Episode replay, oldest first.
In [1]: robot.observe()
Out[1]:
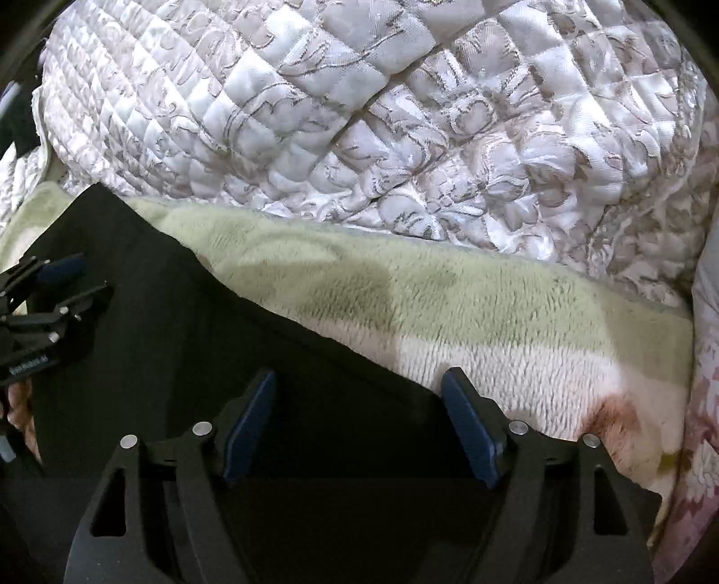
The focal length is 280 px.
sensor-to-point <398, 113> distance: 12.6 cm.
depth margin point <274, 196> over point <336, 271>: 5.0 cm.
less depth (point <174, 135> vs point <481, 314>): Point <481, 314>.
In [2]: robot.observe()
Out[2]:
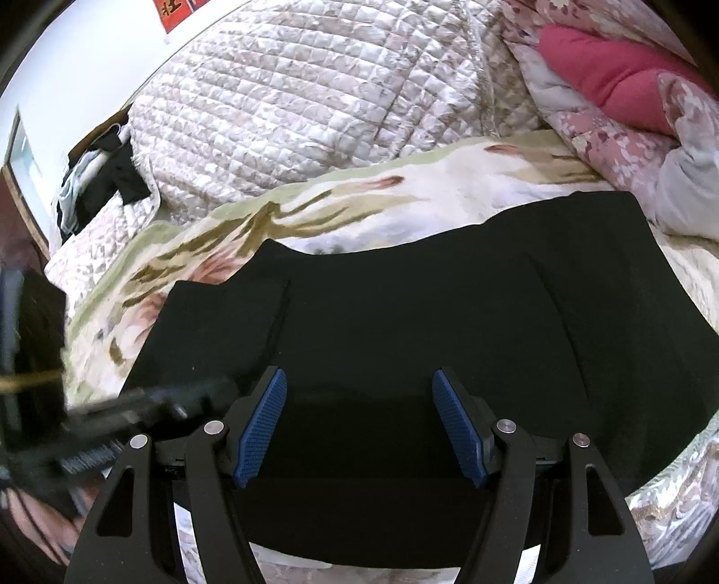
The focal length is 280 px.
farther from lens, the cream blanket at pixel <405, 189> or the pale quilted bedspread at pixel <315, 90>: The pale quilted bedspread.
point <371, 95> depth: 36.3 cm.
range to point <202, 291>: 24.0 cm.
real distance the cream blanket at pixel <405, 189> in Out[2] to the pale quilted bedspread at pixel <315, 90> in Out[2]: 29.0 cm.
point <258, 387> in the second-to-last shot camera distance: 9.2 cm.
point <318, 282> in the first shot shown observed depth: 14.1 cm.
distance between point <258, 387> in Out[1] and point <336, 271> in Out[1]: 7.4 cm.
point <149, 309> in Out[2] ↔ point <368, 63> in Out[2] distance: 52.6 cm.
